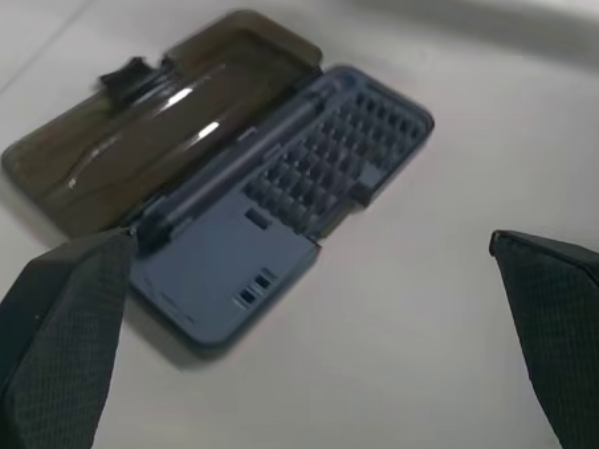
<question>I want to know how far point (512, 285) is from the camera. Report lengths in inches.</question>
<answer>I'd say 3.8 inches.</answer>
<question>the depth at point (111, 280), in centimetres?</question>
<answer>The camera is 8.7 centimetres from point (111, 280).</answer>
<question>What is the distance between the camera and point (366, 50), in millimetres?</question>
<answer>It's roughly 375 millimetres from the lens.</answer>
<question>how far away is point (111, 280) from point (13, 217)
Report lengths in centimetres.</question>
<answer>Estimated: 21.9 centimetres.</answer>
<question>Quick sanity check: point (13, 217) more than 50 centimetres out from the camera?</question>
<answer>no</answer>
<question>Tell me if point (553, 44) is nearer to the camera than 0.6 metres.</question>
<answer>yes</answer>
